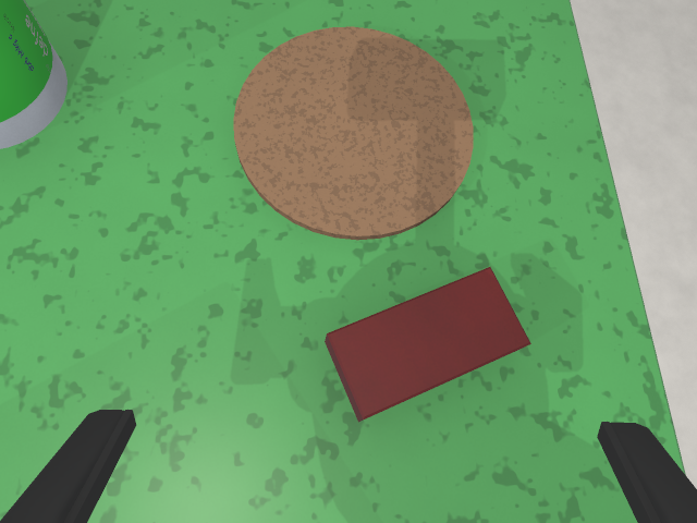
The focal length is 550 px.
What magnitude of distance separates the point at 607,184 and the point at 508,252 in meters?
0.06

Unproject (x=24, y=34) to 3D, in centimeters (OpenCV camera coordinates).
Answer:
(-11.4, -8.0, 19.5)

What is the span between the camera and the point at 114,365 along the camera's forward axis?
7.73 inches

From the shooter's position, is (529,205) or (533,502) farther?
(529,205)

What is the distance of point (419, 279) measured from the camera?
0.712ft

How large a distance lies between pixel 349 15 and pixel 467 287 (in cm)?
14.2

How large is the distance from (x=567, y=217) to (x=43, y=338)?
209 mm

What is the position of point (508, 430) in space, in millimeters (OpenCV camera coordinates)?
(58, 61, 201)

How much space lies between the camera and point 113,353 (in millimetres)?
198

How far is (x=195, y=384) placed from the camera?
197 millimetres

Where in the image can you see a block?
[425,342]

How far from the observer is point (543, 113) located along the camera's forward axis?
24.8 cm

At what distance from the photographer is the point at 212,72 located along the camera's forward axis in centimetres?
24.0

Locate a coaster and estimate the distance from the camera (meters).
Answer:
[353,133], 0.231 meters

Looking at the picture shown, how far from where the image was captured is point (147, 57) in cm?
23.9

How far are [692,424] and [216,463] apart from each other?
0.94 meters

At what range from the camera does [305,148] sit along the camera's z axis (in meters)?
0.23
